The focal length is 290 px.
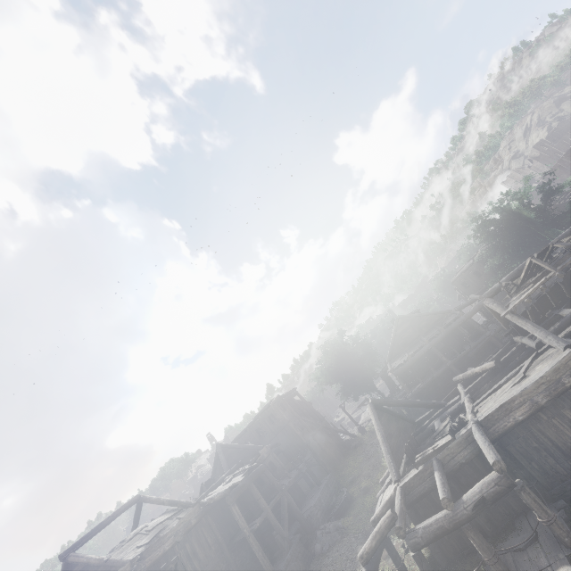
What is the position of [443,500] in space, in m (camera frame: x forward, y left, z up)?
(10.16, -5.64, -7.67)

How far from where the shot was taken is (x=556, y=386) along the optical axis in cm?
1062

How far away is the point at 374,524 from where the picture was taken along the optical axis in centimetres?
1347

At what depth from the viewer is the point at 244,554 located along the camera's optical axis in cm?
1844

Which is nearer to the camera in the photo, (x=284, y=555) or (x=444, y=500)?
(x=444, y=500)

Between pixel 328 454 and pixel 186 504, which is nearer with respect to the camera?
pixel 186 504

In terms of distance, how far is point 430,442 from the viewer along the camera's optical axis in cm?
1386

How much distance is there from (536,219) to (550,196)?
486 cm

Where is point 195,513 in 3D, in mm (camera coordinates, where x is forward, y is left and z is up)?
(18391, 5776, -14684)

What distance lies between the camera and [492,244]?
30688mm

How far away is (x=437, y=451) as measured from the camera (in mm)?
12367

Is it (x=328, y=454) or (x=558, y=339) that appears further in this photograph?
(x=328, y=454)

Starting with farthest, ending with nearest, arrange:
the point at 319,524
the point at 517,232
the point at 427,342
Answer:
1. the point at 517,232
2. the point at 427,342
3. the point at 319,524

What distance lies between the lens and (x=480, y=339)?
26.0 meters

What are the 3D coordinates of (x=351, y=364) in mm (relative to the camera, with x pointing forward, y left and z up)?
(41469, -9654, -11469)

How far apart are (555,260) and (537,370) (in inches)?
229

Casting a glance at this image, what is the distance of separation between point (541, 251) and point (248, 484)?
22230 millimetres

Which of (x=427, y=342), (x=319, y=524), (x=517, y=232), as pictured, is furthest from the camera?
(x=517, y=232)

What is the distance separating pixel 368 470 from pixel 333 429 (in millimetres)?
11247

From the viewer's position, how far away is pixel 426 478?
12.4 meters

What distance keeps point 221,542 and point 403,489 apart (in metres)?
12.9

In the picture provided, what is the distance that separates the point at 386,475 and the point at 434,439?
5135 mm

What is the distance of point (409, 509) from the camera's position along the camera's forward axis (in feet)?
41.1
